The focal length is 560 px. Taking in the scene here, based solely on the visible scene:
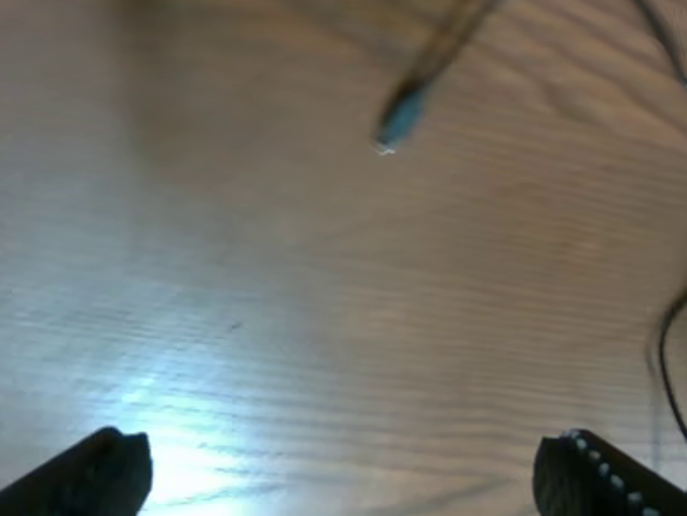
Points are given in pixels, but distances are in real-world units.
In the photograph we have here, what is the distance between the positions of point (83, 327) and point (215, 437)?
70 mm

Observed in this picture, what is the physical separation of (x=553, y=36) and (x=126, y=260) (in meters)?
0.192

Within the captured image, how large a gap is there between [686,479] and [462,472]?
0.160 meters

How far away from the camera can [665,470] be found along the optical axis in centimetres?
32.5

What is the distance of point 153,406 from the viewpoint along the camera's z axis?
0.219 meters

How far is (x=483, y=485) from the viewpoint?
0.283 meters

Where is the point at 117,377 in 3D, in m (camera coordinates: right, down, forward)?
(-0.086, 0.045, 0.211)

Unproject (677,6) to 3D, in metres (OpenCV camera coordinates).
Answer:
(0.148, -0.112, 0.246)

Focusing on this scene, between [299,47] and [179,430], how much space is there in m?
0.156

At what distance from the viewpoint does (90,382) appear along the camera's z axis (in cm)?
20.9

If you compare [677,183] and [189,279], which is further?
[677,183]

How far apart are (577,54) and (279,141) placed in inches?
5.29

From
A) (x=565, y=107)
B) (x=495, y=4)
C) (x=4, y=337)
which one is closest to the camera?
(x=4, y=337)

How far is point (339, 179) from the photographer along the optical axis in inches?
8.59

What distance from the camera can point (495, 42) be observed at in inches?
8.81

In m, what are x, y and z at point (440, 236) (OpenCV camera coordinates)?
(0.041, -0.009, 0.239)

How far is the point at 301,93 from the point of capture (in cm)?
20.6

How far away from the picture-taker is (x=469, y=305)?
25.2cm

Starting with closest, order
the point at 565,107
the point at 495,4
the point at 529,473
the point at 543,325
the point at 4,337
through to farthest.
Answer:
the point at 4,337 → the point at 495,4 → the point at 565,107 → the point at 543,325 → the point at 529,473

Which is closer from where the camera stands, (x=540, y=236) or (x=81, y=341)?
(x=81, y=341)

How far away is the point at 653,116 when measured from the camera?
257 millimetres

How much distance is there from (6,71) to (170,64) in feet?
0.166

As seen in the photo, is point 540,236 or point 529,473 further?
point 529,473
